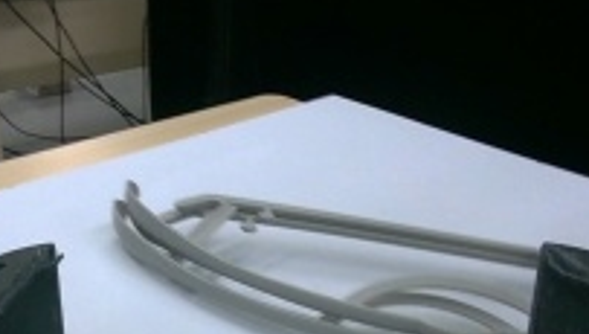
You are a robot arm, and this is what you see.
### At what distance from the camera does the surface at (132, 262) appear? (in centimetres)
39.6 cm

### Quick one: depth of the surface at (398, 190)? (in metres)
0.528 m

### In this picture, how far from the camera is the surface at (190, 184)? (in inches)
19.9 in

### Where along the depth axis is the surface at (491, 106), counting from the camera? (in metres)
1.069 m

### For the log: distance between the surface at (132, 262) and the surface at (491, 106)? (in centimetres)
81.1 cm

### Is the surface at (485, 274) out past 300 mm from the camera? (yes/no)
yes

